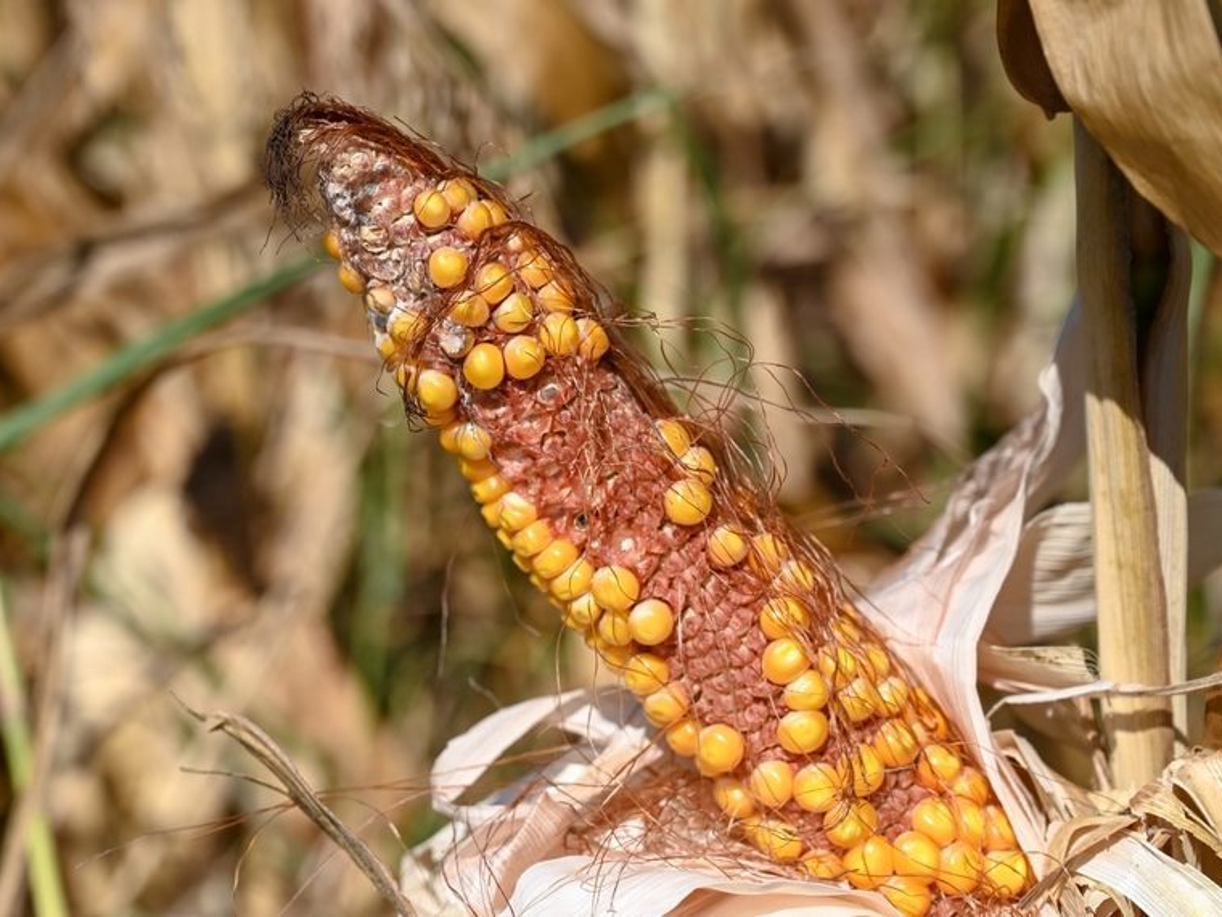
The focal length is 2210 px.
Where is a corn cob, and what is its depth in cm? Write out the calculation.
Location: (645, 528)
Edge pixels: (291, 110), (967, 908)
Size in the image = sqrt((967 - 291)^2 + (908 - 110)^2) = 1046 px
Physical size: about 16.0 cm
Depth = focal length * physical size / size in the image = 2210 * 16.0 / 1046 = 33.8 cm
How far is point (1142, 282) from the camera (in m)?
0.339
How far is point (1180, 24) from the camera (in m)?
0.298
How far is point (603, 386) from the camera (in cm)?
33.8
